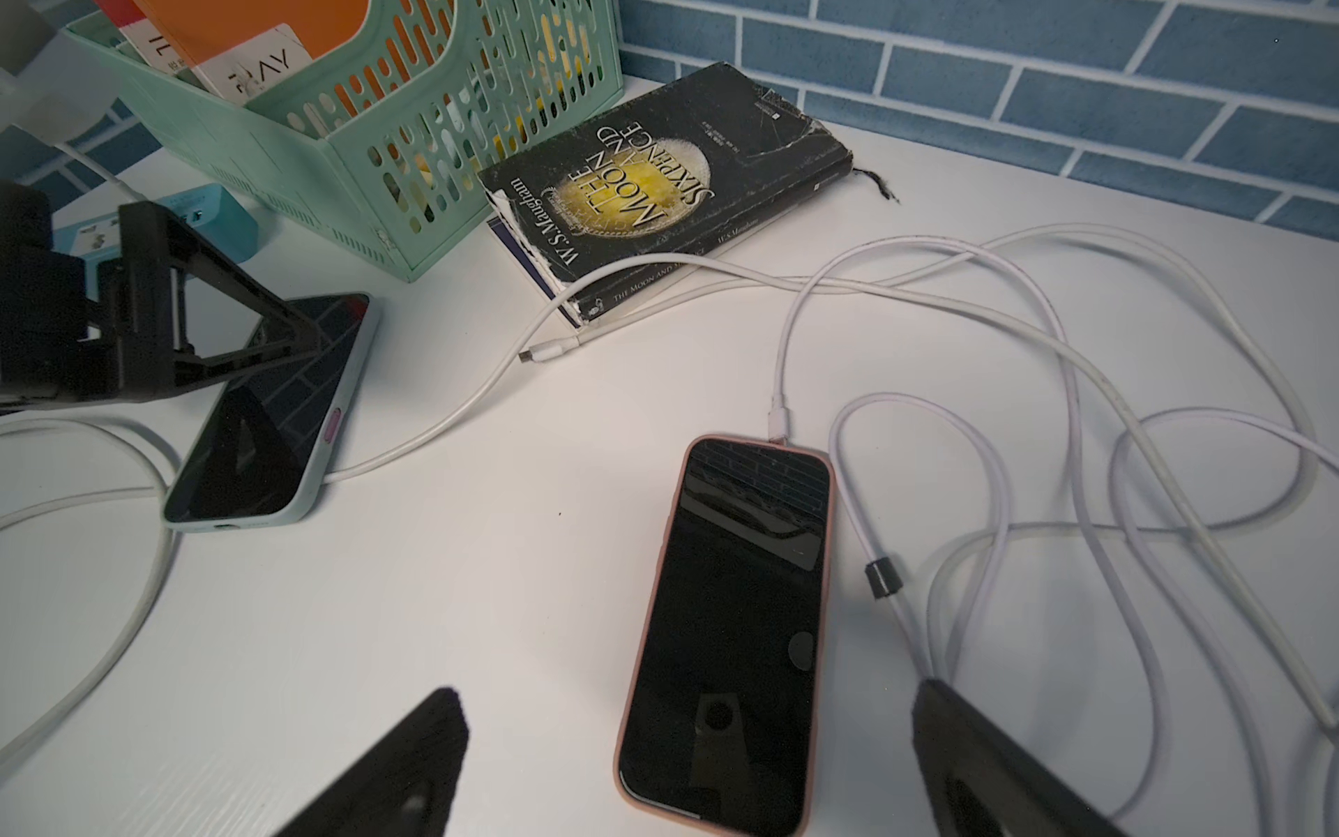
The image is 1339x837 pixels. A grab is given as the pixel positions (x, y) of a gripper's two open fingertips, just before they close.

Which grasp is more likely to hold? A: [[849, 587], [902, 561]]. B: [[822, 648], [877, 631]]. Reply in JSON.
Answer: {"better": "A", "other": "misses"}

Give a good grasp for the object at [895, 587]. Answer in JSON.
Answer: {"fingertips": [[851, 587], [905, 566]]}

